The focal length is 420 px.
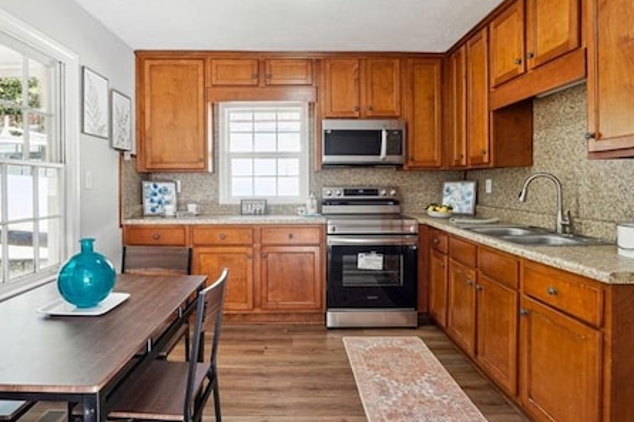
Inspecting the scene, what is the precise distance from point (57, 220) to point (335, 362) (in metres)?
2.01

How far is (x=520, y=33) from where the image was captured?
2.59 meters

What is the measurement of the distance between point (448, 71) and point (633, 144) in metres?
2.31

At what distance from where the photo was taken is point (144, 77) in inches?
147

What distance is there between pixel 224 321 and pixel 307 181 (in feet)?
4.93

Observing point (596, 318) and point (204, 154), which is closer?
point (596, 318)

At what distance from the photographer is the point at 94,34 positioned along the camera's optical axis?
2930 millimetres

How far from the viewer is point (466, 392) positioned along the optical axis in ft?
8.23

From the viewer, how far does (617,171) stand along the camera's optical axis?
2233mm

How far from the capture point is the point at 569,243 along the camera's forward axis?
234 cm

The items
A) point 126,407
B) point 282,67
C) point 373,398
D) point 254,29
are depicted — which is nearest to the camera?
point 126,407

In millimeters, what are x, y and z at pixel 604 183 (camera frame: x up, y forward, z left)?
(154, 2325, -1550)

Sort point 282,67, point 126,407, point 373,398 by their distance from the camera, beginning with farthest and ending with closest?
1. point 282,67
2. point 373,398
3. point 126,407

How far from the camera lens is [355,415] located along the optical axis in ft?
7.40

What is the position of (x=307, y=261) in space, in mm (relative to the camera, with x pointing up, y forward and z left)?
(-421, 3592, 90)

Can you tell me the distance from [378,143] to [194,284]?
231cm

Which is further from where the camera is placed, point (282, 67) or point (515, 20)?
point (282, 67)

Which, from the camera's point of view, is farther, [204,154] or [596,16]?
[204,154]

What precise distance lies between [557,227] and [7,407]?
2.96 metres

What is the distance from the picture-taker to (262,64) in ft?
12.4

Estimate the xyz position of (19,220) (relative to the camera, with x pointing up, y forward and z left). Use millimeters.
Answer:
(-47, 2231, 1598)

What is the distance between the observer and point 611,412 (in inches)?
61.9

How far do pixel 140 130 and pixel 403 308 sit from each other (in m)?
2.78
